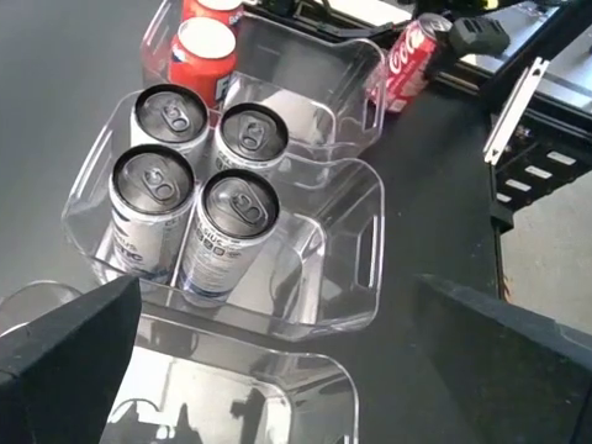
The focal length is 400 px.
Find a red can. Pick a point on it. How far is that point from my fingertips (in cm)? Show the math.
Where the fingertips would meet: at (278, 296), depth: about 11.0 cm
Red can: at (415, 48), depth: about 49.1 cm
Forward = object depth - fingertip depth = 49.1 - 11.0 = 38.1 cm
Right of the fingertips: about 20.4 cm
Down from the fingertips: about -23.9 cm
Total distance = sqrt(forward^2 + right^2 + down^2) = sqrt(38.1^2 + 20.4^2 + (-23.9)^2) = 49.4 cm
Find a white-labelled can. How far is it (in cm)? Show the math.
Location: (168, 111)
Edges: (132, 109), (208, 131)
Apparent size = sqrt((208 - 132)^2 + (131 - 109)^2) = 79 px
Actual size: about 5.5 cm
Depth = focal length * actual size / apparent size = 400 * 5.5 / 79 = 27.8 cm
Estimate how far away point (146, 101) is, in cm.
28.7
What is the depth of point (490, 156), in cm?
59.2
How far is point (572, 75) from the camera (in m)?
2.291
